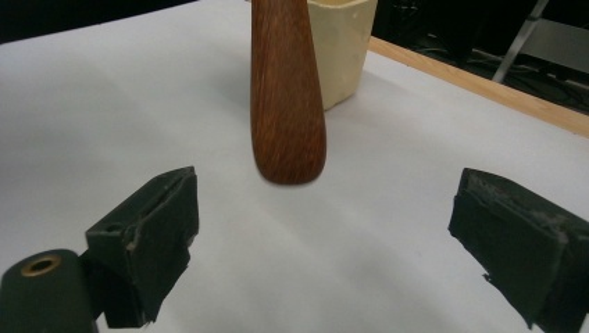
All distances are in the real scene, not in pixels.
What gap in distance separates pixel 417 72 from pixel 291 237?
1.000 ft

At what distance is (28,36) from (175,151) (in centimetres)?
43.8

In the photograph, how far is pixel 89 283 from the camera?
0.202ft

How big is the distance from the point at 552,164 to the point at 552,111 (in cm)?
15.3

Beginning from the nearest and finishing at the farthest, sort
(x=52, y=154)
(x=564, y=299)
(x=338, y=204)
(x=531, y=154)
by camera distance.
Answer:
(x=564, y=299) → (x=338, y=204) → (x=52, y=154) → (x=531, y=154)

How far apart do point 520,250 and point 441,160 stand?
23.2cm

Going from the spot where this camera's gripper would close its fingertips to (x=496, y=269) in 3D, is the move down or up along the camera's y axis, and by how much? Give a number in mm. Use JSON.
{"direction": "down", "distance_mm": 20}

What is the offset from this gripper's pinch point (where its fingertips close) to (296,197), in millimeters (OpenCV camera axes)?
(-7, 19, 131)

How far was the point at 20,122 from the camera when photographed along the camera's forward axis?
0.292 m

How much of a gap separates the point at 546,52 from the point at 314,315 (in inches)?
66.90

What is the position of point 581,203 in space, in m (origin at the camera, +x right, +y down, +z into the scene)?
(0.241, 0.031, 0.252)

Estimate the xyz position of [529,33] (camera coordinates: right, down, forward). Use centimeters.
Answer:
(103.5, -58.1, 131.5)

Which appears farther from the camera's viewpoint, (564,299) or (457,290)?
(457,290)

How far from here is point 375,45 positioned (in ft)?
1.664

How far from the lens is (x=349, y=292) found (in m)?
0.191

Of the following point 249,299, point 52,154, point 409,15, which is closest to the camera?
point 249,299

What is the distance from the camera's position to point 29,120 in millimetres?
296

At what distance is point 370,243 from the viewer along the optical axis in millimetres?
216

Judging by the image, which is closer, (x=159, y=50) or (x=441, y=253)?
(x=441, y=253)

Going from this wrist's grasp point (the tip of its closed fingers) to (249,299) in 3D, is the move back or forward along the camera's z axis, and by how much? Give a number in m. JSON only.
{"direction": "forward", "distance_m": 0.073}

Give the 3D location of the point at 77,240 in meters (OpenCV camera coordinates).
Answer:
(-0.150, 0.052, 0.207)

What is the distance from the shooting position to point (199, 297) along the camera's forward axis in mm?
184

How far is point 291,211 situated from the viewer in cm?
23.4

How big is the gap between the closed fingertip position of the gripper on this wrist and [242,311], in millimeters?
112

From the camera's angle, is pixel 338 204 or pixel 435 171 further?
pixel 435 171

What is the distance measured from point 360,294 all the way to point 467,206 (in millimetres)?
127

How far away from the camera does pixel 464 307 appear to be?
18.7 cm
